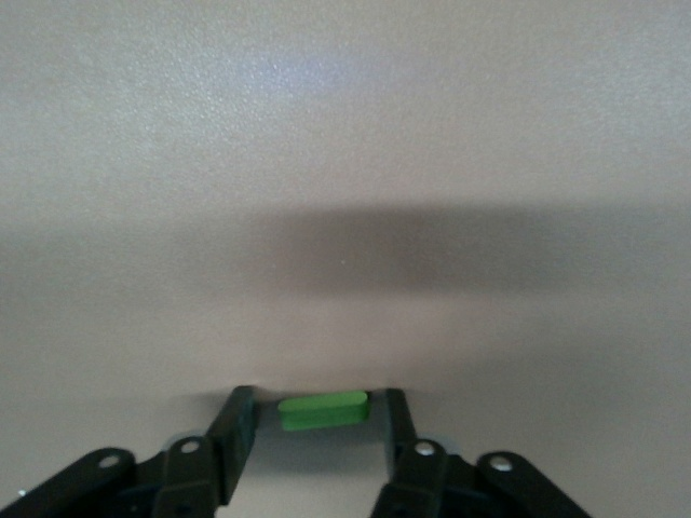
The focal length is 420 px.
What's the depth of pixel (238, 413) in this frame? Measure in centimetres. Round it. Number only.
14
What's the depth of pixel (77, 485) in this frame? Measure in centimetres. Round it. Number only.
10
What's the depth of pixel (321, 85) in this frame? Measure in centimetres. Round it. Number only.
13
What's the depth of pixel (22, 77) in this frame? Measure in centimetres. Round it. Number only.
13
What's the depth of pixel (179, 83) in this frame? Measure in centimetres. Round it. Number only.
13
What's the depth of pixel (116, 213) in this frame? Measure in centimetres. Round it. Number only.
14
